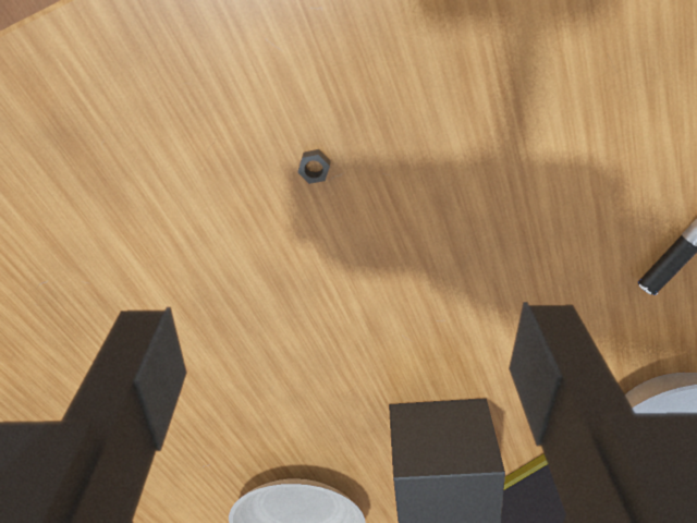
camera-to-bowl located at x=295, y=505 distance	15 in
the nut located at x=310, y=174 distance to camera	9 in
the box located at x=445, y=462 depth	12 in
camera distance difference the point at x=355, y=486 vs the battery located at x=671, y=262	5 in
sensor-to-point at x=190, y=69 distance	9 in
